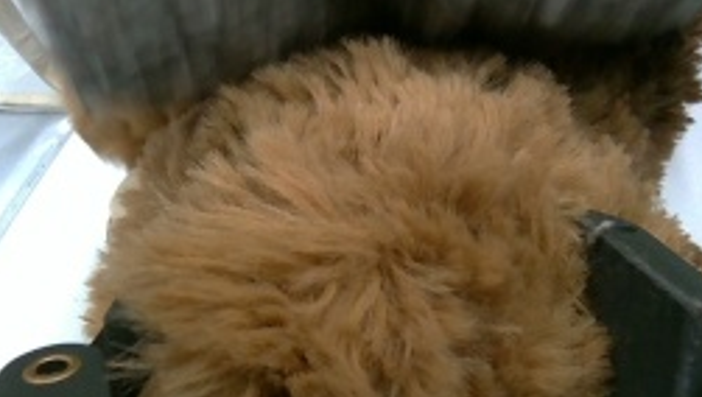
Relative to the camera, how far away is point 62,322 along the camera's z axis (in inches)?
8.51

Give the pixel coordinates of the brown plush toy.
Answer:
[370, 297]

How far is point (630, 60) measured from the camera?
0.125m

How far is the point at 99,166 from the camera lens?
267mm

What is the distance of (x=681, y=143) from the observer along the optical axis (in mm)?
238

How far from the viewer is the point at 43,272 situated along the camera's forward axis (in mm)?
232
